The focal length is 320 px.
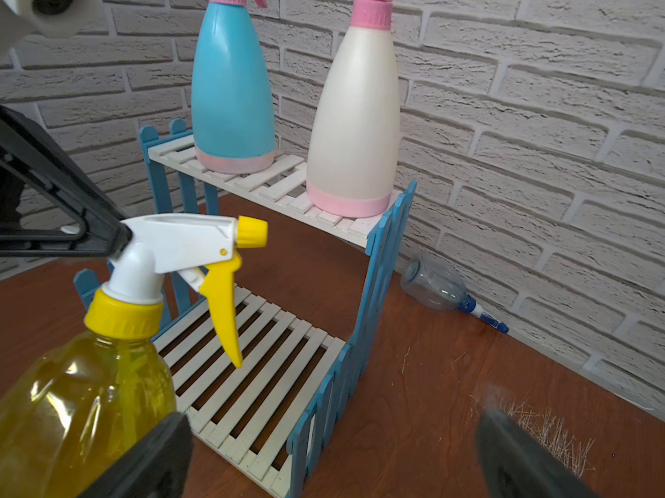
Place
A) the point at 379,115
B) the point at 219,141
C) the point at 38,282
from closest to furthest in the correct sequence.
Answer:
the point at 379,115, the point at 219,141, the point at 38,282

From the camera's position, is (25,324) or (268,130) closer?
(268,130)

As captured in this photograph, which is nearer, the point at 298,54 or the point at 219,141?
the point at 219,141

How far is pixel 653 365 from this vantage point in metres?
0.493

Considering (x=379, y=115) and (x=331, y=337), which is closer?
(x=379, y=115)

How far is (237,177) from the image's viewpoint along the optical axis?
1.104ft

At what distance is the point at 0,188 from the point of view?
0.147 metres

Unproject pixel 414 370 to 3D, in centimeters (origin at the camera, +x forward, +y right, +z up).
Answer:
(51.0, 13.3, -18.4)

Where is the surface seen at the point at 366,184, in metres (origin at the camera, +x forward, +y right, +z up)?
(0.280, 0.030, 0.054)

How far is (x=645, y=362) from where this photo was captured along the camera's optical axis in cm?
49.9

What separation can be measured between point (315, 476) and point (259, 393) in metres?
0.120

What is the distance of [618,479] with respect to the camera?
0.415 m

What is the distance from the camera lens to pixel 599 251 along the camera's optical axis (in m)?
0.483

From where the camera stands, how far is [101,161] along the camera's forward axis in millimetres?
661

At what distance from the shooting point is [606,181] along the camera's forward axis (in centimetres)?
44.7

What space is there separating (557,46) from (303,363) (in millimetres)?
547

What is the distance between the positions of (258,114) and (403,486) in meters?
0.430

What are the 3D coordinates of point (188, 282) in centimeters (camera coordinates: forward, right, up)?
(16.6, -7.5, -1.6)

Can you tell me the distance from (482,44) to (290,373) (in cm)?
54.3

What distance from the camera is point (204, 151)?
12.89 inches

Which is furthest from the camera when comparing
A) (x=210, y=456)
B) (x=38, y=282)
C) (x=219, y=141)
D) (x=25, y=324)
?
(x=38, y=282)

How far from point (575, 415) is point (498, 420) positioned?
54.9 centimetres

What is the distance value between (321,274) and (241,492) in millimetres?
377
